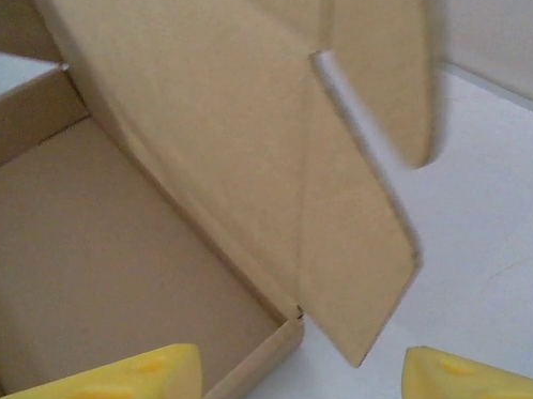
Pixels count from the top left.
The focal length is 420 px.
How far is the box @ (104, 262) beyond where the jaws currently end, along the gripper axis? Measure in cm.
18.7 cm along the approach axis.
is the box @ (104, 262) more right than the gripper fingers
Nope
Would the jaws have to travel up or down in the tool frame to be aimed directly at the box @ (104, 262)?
Move down.
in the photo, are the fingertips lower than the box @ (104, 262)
Yep.
